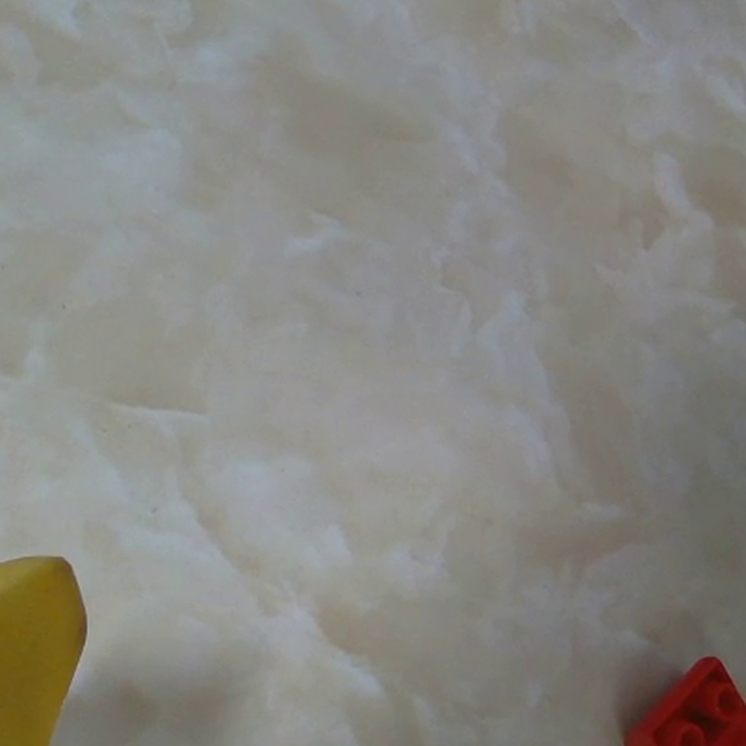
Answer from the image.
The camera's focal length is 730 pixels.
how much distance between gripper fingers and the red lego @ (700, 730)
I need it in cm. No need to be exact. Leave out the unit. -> 14
